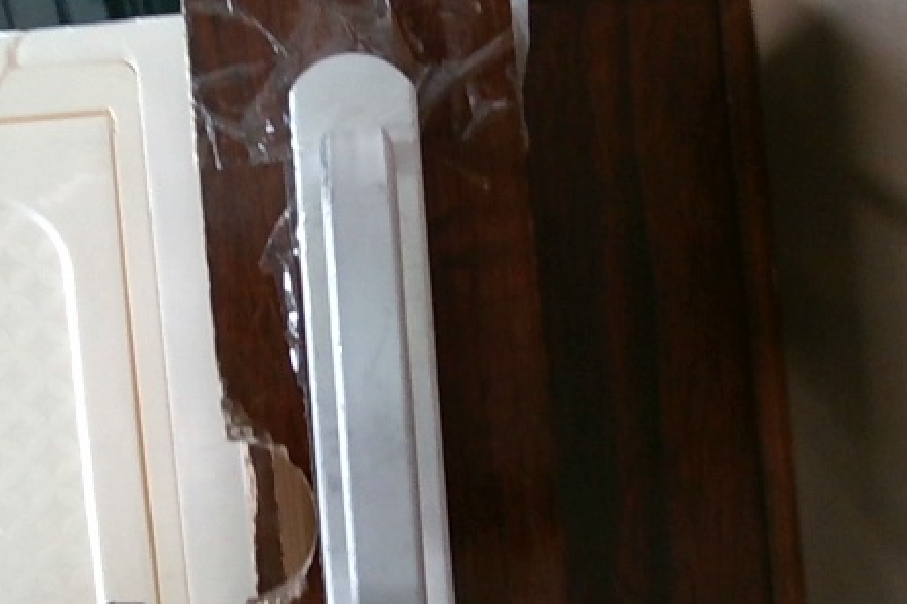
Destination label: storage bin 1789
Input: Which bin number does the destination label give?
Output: Bin 1789
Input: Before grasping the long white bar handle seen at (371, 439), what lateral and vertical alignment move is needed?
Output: Left: 0.0 in, up: 1.2 in.
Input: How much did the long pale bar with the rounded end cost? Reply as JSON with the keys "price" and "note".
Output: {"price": null, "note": "The price can't be told from the photo."}
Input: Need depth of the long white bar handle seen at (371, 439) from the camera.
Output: About 6.2 in.
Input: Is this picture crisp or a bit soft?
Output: A bit soft and grainy
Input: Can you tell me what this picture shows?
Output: It shows a long whitish bar with a rounded top end against dark reddish-brown wood, with crinkled clear plastic film around it and a cream-coloured panel on the left.
